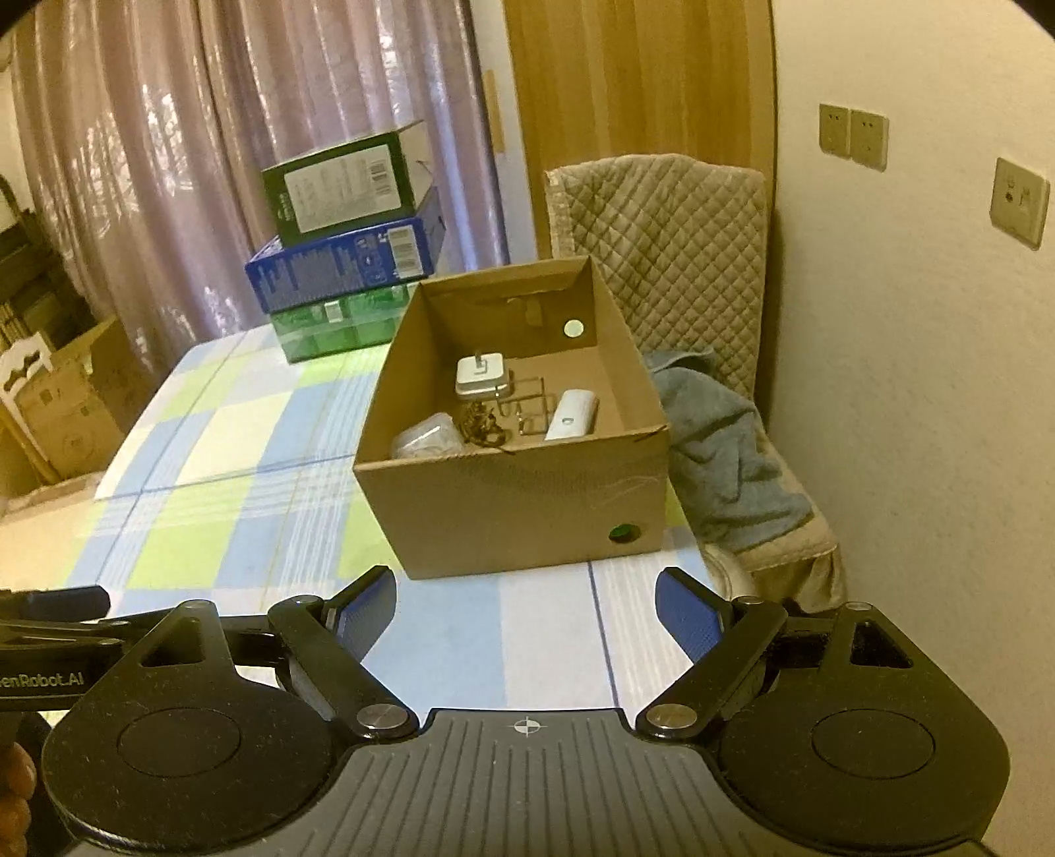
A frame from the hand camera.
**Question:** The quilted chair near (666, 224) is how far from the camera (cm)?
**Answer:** 78.6 cm from the camera.

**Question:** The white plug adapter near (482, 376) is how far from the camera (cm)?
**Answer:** 56.6 cm from the camera.

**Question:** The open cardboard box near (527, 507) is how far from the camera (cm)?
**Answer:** 34.5 cm from the camera.

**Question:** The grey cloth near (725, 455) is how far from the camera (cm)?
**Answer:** 81.2 cm from the camera.

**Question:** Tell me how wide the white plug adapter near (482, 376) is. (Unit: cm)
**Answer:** 6.2 cm wide.

